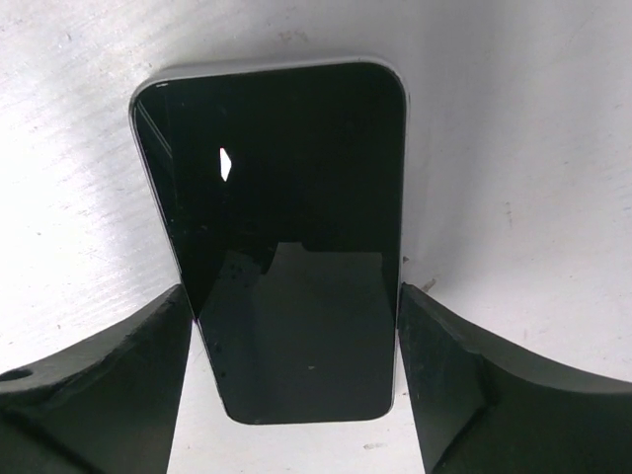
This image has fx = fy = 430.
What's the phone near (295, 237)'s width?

Around 67 millimeters across.

